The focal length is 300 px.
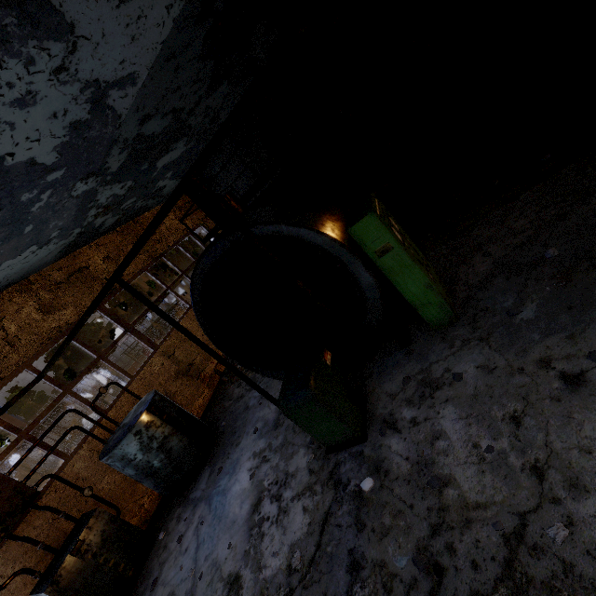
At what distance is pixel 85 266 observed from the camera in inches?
410

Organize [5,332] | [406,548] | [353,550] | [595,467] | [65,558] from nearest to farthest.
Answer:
1. [595,467]
2. [406,548]
3. [353,550]
4. [65,558]
5. [5,332]

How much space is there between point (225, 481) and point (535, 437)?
19.9 feet

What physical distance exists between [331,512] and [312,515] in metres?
0.37

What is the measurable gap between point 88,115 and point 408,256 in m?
6.37

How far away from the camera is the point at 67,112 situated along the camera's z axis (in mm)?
5109

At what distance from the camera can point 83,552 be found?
6.13 m

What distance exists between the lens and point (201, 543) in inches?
230

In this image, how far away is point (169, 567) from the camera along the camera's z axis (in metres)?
6.05

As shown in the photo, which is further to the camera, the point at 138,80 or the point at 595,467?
the point at 138,80

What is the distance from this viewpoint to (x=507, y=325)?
430cm

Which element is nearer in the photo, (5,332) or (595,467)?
(595,467)

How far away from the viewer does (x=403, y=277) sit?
475cm

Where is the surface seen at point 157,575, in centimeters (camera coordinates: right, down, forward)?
(-289, 572, 615)

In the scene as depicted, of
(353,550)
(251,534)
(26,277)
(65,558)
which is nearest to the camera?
(353,550)

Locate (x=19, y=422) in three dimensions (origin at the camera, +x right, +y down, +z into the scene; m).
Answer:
(-51.48, 22.95, 55.00)

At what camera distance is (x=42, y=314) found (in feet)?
28.6

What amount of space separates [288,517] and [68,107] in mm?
7696

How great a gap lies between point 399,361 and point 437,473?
2.02 m

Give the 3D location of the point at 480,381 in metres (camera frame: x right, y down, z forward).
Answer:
(2.45, 1.12, 4.02)

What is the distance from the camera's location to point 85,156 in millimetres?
6543

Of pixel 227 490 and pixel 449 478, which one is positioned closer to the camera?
pixel 449 478

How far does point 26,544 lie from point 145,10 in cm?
1047
